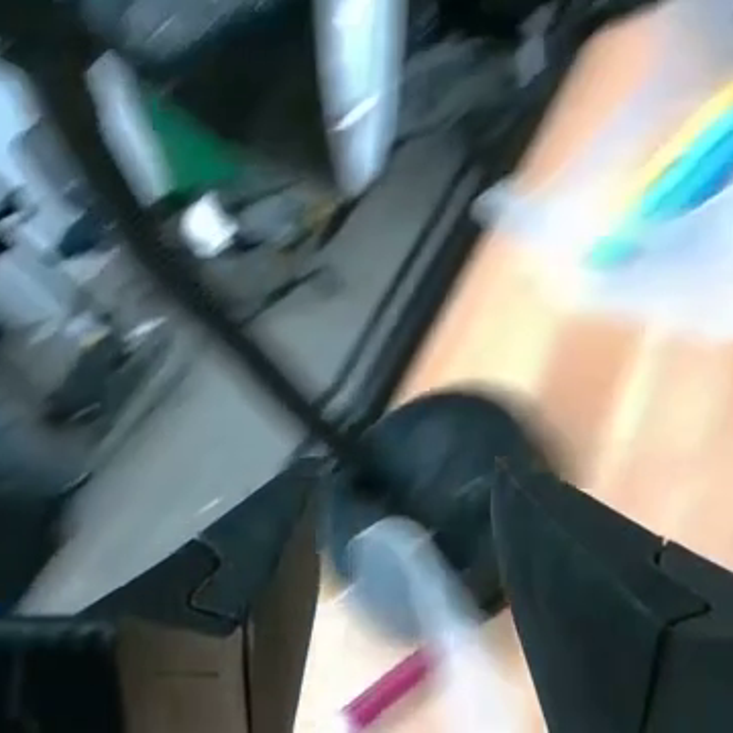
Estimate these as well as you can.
After going 6cm forward, am I still short of the pink marker @ (387,689)?
(A) Yes
(B) No

A

To aim at the pink marker @ (387,689), must I shift up or down in what my camera sees?
(A) up
(B) down

B

